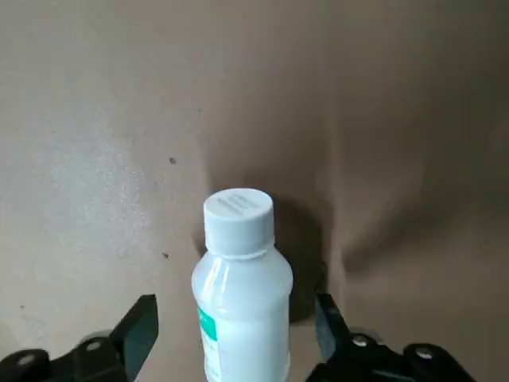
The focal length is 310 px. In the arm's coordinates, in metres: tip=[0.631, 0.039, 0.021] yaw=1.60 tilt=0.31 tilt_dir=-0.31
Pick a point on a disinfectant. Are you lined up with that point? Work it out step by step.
Disinfectant: pixel (240, 294)
Spot straight below the gripper: (238, 300)
Gap right in the picture ≈ 0.005 m
Gap up in the picture ≈ 0.026 m
Picture right, in the arm's axes = (cos(yaw), sin(yaw)) = (cos(1.60), sin(1.60)) = (-0.029, 1.000)
Picture up, in the arm's axes = (-sin(yaw), cos(yaw)) = (-1.000, -0.029)
Move = gap right × picture right + gap up × picture up = 0.005 × (-0.029, 1.000) + 0.026 × (-1.000, -0.029) = (-0.026, 0.004) m
Goal = tip + move = (0.631, 0.039) + (-0.026, 0.004) = (0.605, 0.043) m
Distance to move = √((-0.026)² + 0.004²) = 0.026 m
Lined up (within 0.02 m)? 0.026 ≥ 0.02, so no
